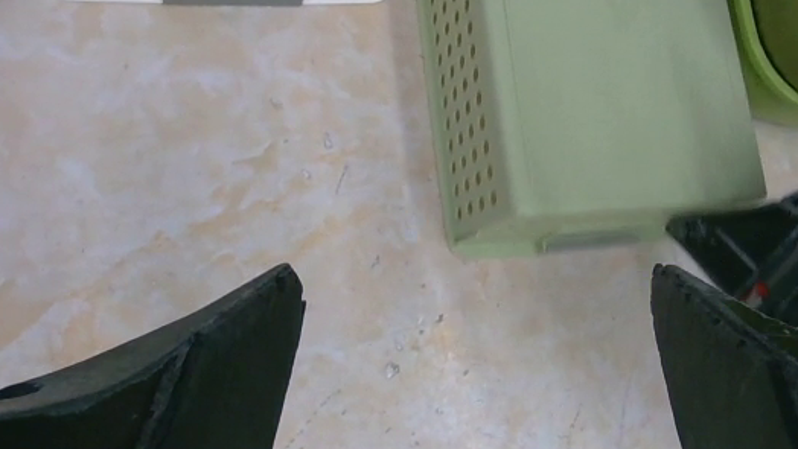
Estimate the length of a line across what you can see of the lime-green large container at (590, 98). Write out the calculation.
True size: about 20.8 cm
Edge pixels: (426, 53), (726, 16)
Size in pixels = sqrt((726 - 426)^2 + (53 - 16)^2) = 302 px
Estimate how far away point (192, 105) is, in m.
0.344
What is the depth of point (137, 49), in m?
0.339
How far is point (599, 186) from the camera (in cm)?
33.9
